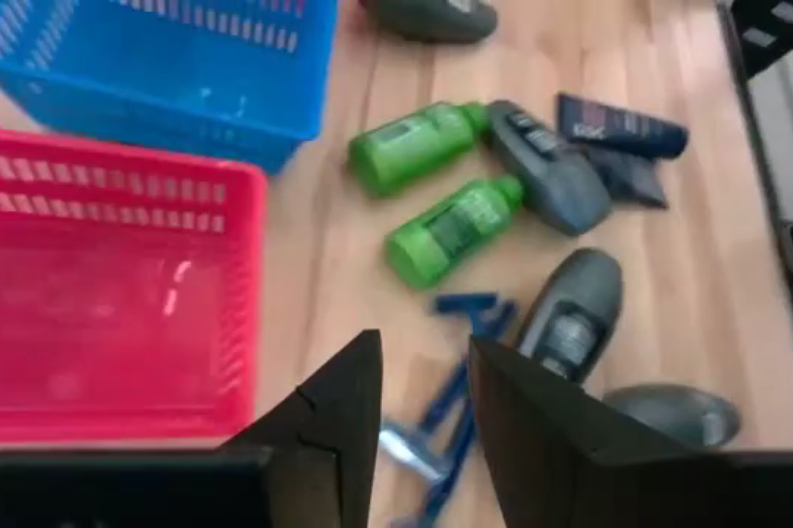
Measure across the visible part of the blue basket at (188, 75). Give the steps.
True size: about 13.9 cm
Edges: (0, 87), (323, 87)
Size in the image = 323 - 0 = 323 px
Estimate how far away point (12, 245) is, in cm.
21.3
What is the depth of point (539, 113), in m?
0.37
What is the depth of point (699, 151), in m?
0.42
